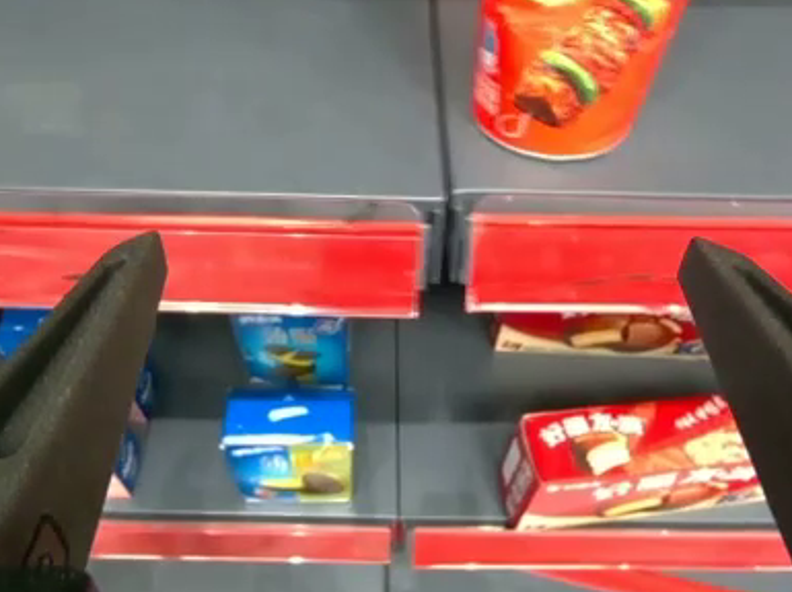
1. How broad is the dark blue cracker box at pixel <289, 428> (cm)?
about 9.7 centimeters
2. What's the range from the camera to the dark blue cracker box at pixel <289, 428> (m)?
about 0.498 meters
